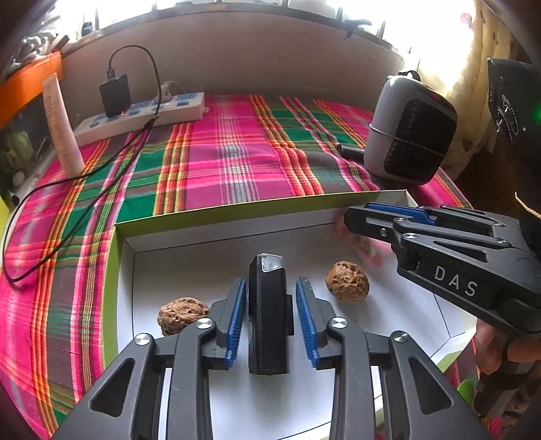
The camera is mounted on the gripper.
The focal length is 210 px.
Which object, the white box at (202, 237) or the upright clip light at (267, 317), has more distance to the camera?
white box
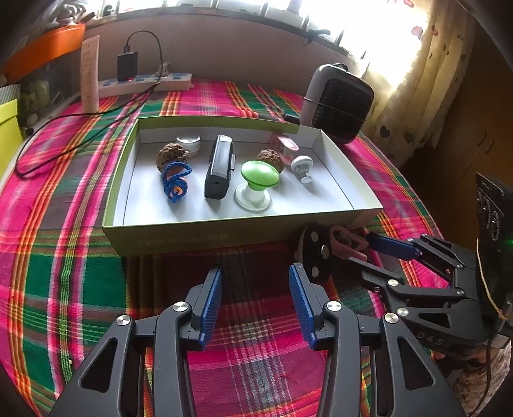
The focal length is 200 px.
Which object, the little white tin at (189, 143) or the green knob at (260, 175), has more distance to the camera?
little white tin
